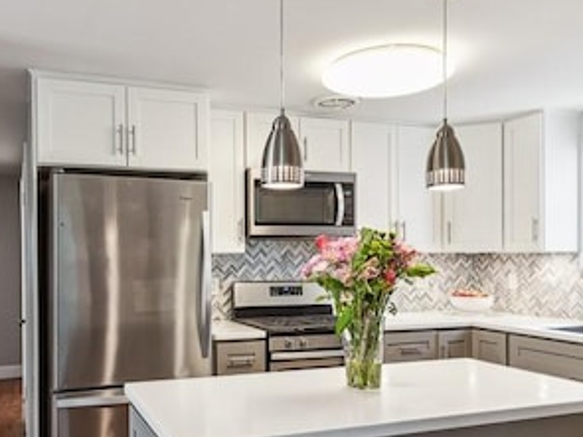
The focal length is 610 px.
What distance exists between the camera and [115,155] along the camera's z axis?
3.06 meters

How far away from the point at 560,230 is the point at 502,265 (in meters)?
0.67

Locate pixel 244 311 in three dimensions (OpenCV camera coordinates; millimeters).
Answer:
(-321, 610, 3965)

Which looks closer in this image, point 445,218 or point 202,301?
point 202,301

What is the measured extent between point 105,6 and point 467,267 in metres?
3.48

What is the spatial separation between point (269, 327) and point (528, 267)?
6.55 feet

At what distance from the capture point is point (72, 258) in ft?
9.38

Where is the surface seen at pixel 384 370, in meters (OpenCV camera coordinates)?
(0.32, 0.55, 2.22)

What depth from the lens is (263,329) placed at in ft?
11.4

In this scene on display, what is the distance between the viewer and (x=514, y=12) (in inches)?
96.0

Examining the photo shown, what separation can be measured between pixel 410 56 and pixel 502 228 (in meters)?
2.00

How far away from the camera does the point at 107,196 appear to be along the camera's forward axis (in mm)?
2956

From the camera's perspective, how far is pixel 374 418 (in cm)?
158

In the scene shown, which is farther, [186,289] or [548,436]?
[186,289]

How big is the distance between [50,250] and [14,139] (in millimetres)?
2034

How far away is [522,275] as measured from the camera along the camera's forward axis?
448cm

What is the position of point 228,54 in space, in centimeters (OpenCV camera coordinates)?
(-30, -75, 282)

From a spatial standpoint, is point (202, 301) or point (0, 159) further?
point (0, 159)

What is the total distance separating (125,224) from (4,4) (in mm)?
1179

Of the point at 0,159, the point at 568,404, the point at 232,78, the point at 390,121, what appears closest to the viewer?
the point at 568,404

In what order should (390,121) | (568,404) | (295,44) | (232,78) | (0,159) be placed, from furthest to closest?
(0,159), (390,121), (232,78), (295,44), (568,404)

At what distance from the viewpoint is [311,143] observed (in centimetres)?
400

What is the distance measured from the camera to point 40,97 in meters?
2.91
